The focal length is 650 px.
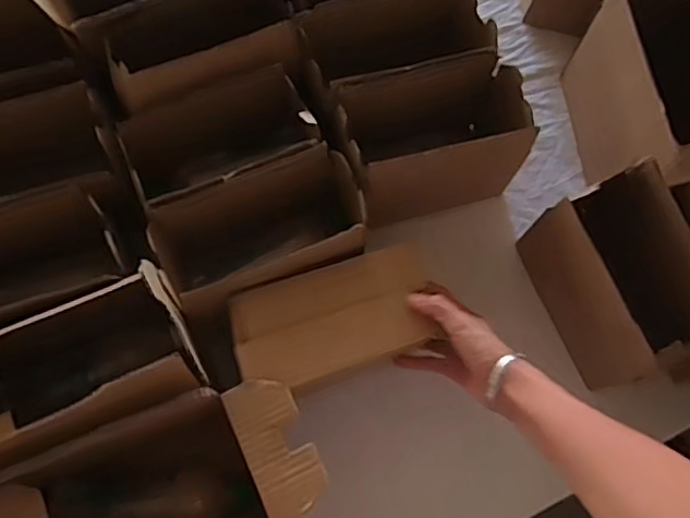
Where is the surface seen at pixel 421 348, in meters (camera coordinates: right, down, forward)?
(0.085, 0.099, 0.727)

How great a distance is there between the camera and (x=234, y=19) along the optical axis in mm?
689

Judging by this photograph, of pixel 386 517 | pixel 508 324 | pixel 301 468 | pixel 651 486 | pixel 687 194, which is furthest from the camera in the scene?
pixel 508 324

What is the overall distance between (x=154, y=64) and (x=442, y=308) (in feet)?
1.285

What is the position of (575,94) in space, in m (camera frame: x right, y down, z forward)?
(0.309, -0.222, 0.854)

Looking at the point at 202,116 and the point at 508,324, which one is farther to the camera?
the point at 508,324

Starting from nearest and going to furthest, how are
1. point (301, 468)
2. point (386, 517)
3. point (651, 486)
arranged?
point (651, 486) < point (301, 468) < point (386, 517)

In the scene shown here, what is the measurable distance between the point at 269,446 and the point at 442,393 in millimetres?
212

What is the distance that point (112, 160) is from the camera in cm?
65.8

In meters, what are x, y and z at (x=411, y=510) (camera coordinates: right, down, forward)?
(0.072, 0.271, 0.715)

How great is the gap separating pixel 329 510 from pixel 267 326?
8.27 inches

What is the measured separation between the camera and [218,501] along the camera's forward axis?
0.713 meters

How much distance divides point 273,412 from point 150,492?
8.09 inches

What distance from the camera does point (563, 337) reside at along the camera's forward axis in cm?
79.0

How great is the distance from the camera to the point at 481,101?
709 mm

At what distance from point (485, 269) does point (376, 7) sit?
13.63 inches

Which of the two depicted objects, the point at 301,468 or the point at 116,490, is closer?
the point at 301,468

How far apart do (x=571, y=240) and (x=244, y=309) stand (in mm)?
346

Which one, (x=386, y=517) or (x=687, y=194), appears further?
(x=386, y=517)

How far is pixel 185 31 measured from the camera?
2.214ft

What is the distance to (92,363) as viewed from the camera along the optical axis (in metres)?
0.715

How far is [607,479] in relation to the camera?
1.537ft

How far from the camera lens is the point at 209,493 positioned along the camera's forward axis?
0.714 metres
